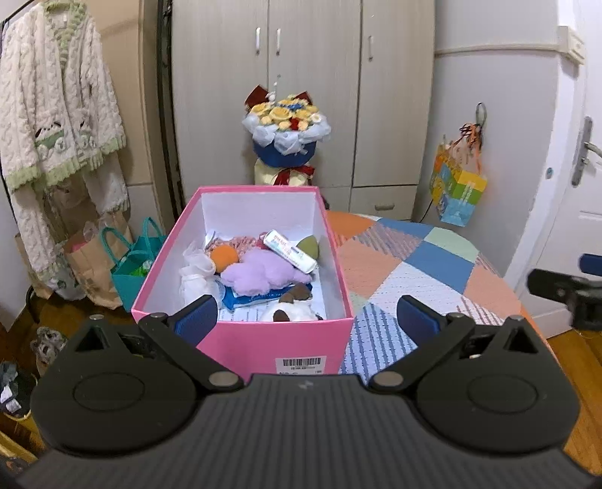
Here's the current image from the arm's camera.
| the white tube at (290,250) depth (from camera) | 38.4 cm. |
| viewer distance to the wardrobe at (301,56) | 87.7 cm. |
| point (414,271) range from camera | 45.0 cm. |
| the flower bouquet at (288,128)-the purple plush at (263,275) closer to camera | The purple plush. |
